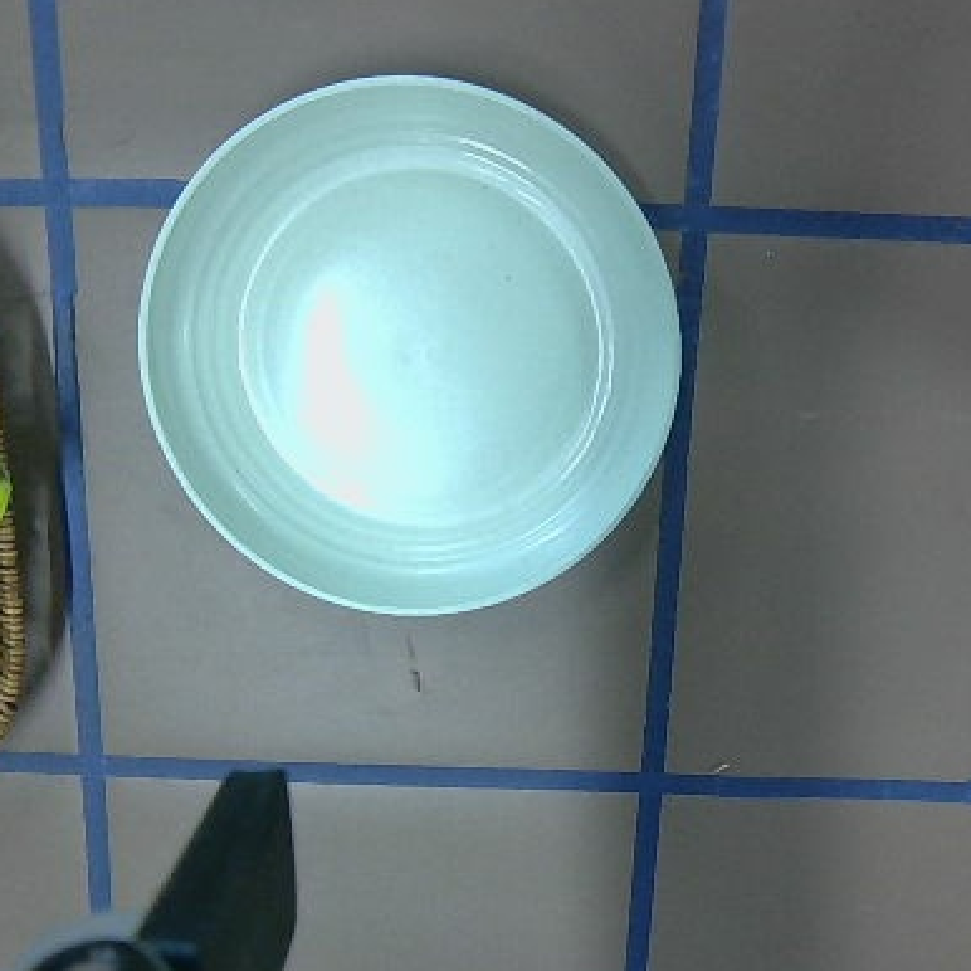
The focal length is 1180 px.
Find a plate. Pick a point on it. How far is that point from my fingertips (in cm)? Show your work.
Where the fingertips would meet: pixel (643, 793), depth ≈ 15.9 cm
Plate: pixel (413, 310), depth ≈ 44.4 cm
Forward = object depth - fingertip depth = 44.4 - 15.9 = 28.5 cm
Right of the fingertips ≈ -6.6 cm
Down from the fingertips ≈ -11.3 cm
Total distance = sqrt(forward^2 + right^2 + down^2) = sqrt(28.5^2 + (-6.6)^2 + (-11.3)^2) = 31.4 cm
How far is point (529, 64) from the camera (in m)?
0.427
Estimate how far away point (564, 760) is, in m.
0.502
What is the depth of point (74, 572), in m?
0.476
